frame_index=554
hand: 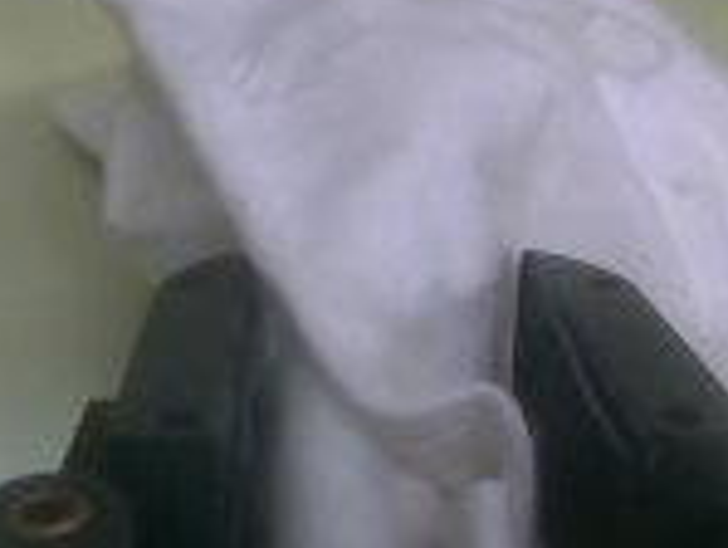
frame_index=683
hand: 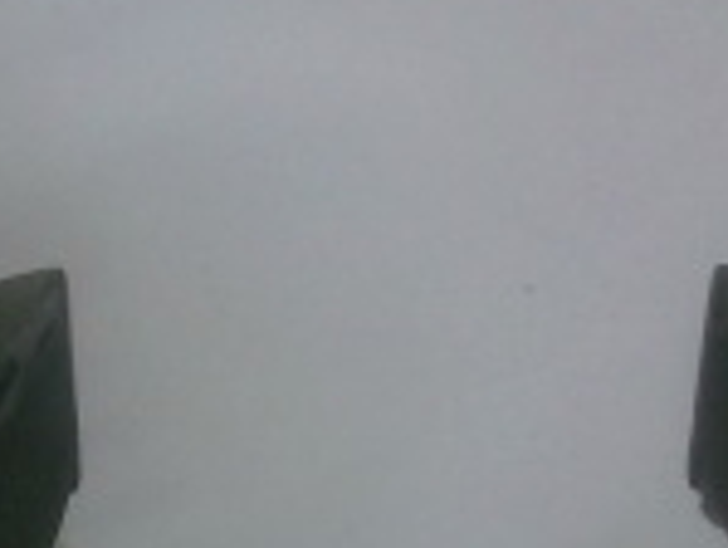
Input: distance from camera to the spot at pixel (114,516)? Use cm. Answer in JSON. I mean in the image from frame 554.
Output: {"result_cm": 6.8}
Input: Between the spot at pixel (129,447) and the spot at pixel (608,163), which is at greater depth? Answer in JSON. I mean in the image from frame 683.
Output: {"result": "spot at pixel (608,163)"}
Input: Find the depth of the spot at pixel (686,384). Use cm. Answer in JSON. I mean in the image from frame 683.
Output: {"result_cm": 26.4}
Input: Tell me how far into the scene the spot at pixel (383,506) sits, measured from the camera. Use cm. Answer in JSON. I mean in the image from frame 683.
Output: {"result_cm": 22.5}
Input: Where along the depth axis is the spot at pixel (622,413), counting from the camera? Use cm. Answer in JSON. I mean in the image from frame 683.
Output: {"result_cm": 25.5}
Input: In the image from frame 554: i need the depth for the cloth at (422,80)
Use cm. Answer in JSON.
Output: {"result_cm": 11.6}
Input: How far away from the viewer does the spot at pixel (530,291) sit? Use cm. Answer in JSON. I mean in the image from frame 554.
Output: {"result_cm": 9.8}
